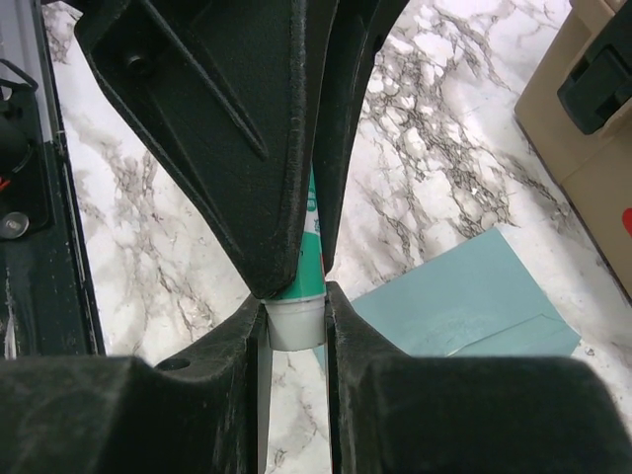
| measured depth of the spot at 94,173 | 42.6 cm |
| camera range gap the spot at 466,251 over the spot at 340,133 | 26.6 cm |
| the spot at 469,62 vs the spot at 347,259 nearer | The spot at 347,259 |
